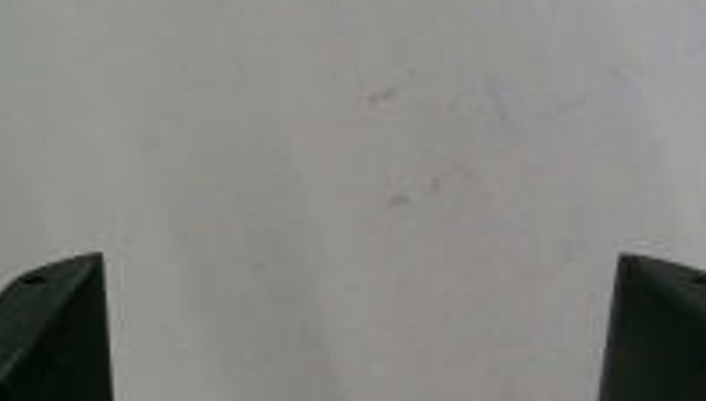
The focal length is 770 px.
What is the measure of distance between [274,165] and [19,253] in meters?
0.07

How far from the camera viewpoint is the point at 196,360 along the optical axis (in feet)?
0.62

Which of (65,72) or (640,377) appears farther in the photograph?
(65,72)

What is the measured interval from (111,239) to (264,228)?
0.04 meters

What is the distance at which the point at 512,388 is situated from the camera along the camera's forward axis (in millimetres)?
203

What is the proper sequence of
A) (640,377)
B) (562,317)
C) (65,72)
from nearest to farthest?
1. (640,377)
2. (65,72)
3. (562,317)

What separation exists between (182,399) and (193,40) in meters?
0.09

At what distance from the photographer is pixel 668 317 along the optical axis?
9.2 centimetres

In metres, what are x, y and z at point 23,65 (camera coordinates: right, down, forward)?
(-0.081, -0.033, 0.185)

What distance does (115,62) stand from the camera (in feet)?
0.62

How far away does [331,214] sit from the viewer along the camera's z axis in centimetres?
19.7

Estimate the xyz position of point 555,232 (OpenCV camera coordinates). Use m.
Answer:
(0.052, 0.009, 0.207)

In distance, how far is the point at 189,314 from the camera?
0.622ft

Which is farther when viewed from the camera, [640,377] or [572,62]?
[572,62]

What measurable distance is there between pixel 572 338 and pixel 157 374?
0.356ft

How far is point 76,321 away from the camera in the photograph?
0.09 m

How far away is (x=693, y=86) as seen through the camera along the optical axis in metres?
0.21

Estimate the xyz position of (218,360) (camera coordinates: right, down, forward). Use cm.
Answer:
(-3.4, 4.0, 19.0)

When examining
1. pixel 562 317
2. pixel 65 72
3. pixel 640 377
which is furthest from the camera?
pixel 562 317

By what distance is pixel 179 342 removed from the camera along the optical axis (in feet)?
0.62

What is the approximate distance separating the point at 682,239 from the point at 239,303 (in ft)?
0.39
